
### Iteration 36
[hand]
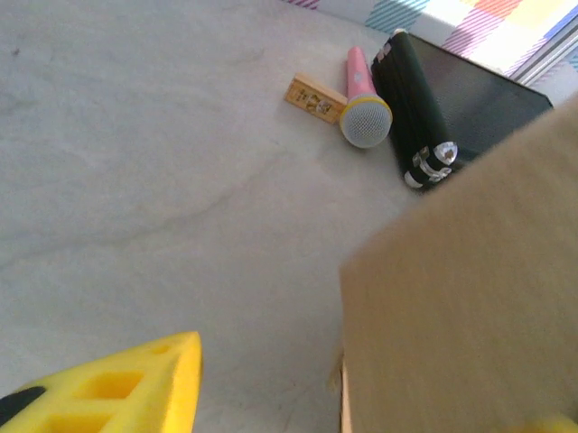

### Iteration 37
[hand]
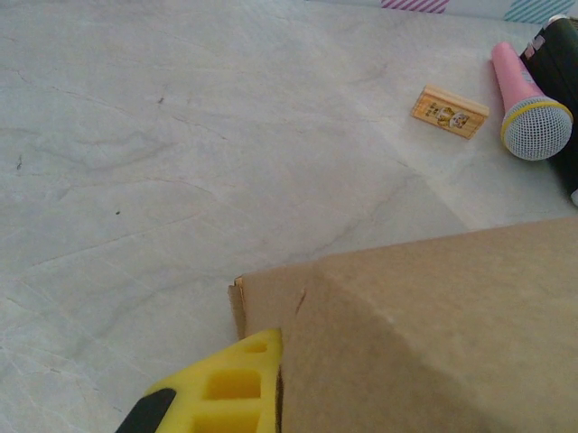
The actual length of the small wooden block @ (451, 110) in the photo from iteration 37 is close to 61 millimetres.
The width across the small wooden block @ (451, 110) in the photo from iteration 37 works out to 31 millimetres.
